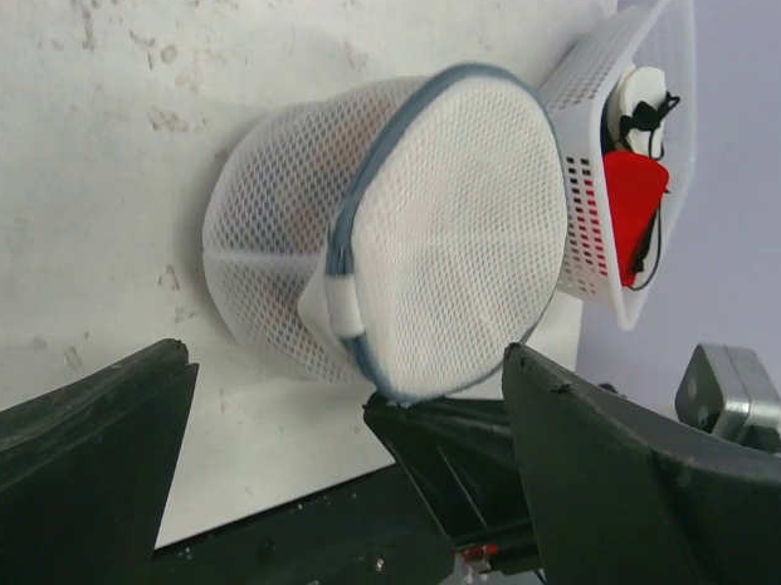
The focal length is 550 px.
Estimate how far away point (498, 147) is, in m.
0.234
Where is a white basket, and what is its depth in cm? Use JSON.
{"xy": [630, 40], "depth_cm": 47.8}
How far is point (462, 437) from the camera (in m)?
0.255
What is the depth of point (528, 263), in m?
0.260
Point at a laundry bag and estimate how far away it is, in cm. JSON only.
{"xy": [386, 220], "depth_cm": 19.8}
